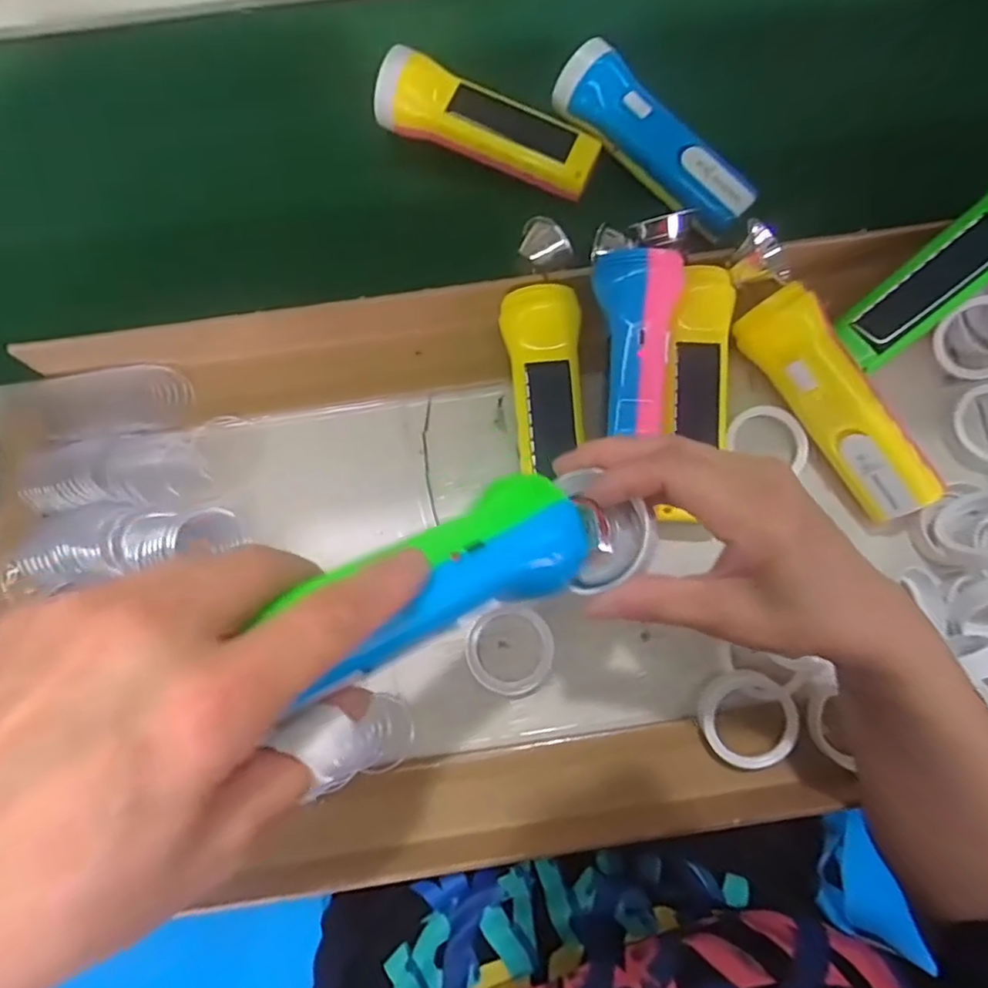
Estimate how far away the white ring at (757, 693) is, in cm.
36.2
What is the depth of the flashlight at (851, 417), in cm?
38.3
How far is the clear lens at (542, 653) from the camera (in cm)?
38.4
